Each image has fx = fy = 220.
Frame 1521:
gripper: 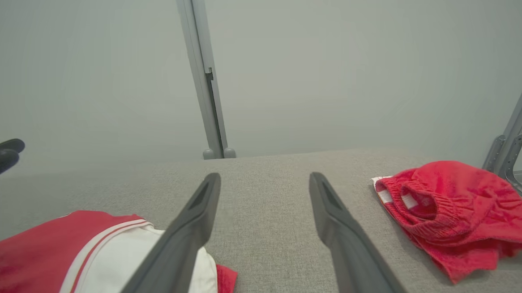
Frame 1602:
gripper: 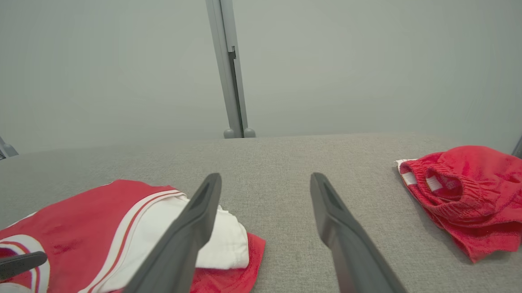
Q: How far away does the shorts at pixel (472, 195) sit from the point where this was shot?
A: about 18.9 centimeters
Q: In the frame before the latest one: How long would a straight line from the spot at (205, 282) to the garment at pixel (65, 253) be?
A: about 13.1 centimeters
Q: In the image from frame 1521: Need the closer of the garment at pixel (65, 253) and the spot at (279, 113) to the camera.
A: the garment at pixel (65, 253)
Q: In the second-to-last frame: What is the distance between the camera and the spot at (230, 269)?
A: about 21.2 centimeters
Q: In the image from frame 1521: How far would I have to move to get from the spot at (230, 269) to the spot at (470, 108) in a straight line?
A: about 91.8 centimeters
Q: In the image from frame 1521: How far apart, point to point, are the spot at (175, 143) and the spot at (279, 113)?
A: about 38.0 centimeters
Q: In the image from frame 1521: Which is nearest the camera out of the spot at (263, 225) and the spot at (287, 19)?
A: the spot at (263, 225)
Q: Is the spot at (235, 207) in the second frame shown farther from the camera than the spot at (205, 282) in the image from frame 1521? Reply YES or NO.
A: YES
